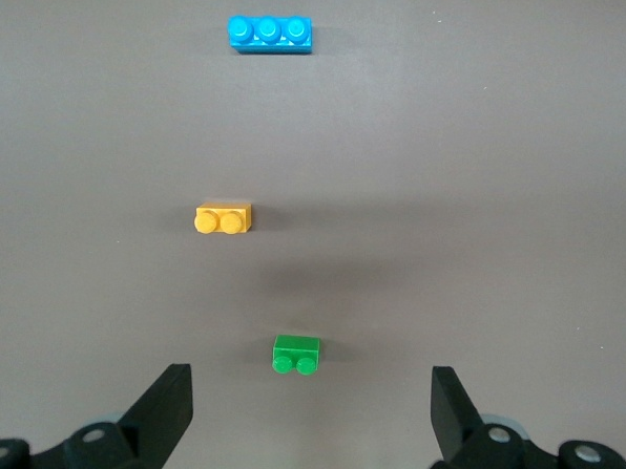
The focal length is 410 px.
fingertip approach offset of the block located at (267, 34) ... 32.0cm.
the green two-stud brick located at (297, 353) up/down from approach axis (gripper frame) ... Down by 15.4cm.
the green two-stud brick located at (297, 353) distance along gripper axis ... 38.6cm.
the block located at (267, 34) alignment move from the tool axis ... Left by 7.2cm, up by 24.9cm.
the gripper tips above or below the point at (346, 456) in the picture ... Above.
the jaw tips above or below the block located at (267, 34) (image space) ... Below.
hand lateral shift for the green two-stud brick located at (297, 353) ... Left by 4.8cm.
